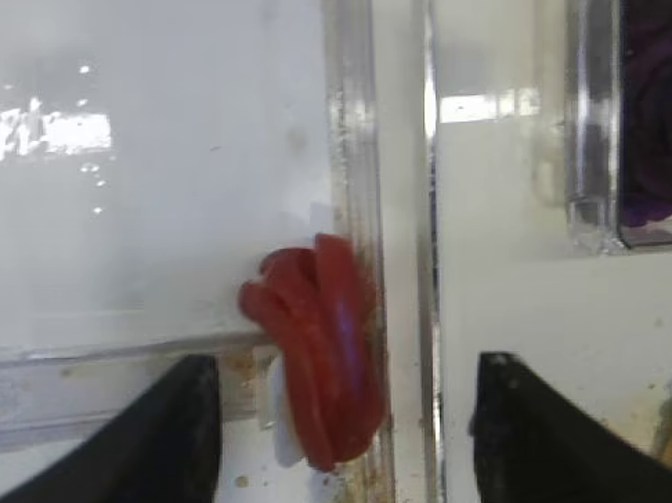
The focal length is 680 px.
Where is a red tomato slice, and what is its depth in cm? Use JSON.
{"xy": [262, 306], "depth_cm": 24.3}
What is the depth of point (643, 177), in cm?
27.6
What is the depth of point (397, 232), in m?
0.287
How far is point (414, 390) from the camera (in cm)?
29.3
